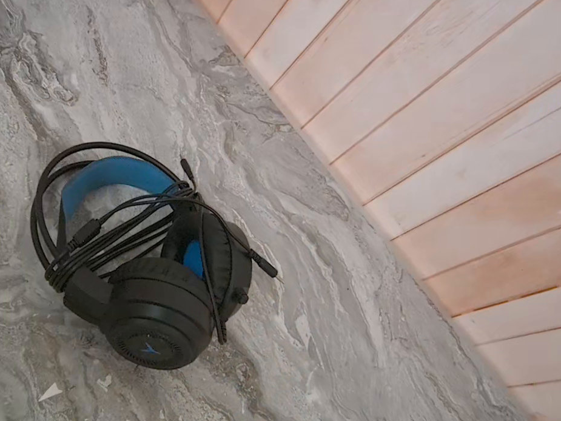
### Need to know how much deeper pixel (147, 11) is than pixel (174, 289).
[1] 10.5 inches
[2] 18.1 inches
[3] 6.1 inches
1

